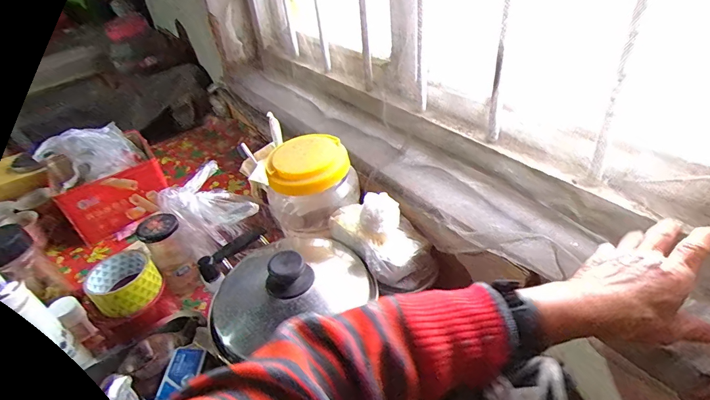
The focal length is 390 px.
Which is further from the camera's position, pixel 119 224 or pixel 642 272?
pixel 119 224

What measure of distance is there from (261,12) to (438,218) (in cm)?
82.6

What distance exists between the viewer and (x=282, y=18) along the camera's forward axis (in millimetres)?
982

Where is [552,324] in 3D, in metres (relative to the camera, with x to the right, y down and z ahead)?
(0.145, 0.091, 0.287)

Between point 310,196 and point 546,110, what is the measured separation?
339 millimetres

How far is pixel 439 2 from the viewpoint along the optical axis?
581mm

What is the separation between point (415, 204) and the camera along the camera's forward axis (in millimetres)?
537

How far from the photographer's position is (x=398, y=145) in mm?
635

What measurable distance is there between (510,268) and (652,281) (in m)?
0.142

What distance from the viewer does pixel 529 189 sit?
0.472m

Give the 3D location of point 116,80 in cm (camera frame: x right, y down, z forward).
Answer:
(-86.1, -43.0, 141.2)

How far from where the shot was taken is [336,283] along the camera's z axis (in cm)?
54.2

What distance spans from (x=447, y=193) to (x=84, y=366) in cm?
54.9

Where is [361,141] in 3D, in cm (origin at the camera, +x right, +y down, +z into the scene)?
(1.1, -10.3, 68.5)

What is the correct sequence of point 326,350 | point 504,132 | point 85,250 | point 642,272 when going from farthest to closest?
point 85,250
point 504,132
point 642,272
point 326,350

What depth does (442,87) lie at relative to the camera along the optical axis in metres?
0.627

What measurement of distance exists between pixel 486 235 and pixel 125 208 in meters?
0.725

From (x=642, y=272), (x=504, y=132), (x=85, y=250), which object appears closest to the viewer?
(x=642, y=272)

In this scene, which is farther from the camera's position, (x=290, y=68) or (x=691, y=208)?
(x=290, y=68)

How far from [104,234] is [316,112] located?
525mm

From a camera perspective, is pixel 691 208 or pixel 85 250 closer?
pixel 691 208

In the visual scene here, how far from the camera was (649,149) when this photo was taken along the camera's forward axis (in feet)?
1.323

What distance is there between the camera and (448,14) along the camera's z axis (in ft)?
1.998
